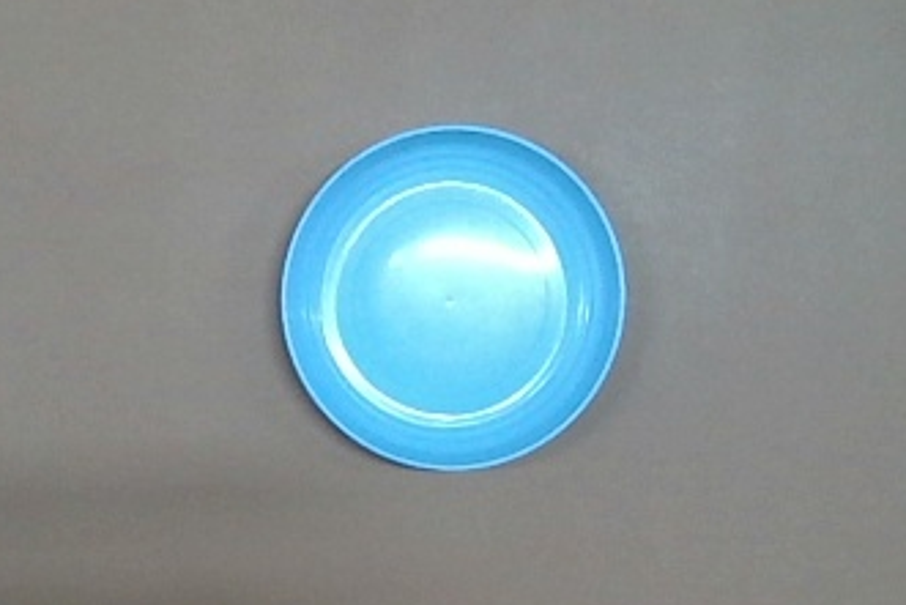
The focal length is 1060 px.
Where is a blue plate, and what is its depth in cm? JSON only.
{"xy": [453, 266], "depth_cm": 62.8}
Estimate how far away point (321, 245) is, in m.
0.621
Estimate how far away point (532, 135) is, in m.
0.622
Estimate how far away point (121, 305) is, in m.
0.640
